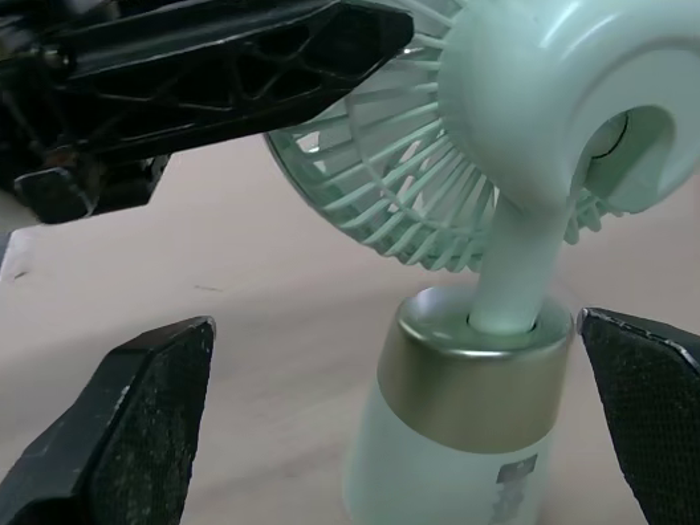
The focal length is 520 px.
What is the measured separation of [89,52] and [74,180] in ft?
0.084

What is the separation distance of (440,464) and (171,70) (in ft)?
0.442

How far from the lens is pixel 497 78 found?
0.099 m

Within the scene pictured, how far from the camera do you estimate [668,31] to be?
91 millimetres

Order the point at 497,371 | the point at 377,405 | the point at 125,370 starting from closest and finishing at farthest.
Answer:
the point at 125,370 → the point at 497,371 → the point at 377,405

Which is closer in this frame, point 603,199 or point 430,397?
point 603,199

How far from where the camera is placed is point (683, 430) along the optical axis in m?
0.069

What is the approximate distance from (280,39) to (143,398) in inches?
2.81

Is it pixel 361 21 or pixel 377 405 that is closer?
pixel 361 21

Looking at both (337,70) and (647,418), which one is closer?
(647,418)

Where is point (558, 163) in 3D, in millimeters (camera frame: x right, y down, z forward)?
(41, -19, 102)

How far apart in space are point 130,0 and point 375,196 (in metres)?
0.080

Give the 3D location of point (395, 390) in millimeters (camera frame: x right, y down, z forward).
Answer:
(15, 41, 166)

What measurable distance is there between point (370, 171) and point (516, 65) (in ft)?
0.146

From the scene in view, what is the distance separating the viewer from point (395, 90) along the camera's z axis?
0.387 ft

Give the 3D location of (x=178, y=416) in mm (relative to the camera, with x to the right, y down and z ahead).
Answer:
(-26, 24, 79)

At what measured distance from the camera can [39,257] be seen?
42.9 centimetres

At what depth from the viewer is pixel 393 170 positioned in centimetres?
13.1

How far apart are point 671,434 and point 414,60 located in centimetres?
8.8

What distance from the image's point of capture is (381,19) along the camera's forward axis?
105 millimetres

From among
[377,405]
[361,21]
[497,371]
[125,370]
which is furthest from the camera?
[377,405]

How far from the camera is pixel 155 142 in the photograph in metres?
0.110

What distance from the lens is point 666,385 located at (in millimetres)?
73
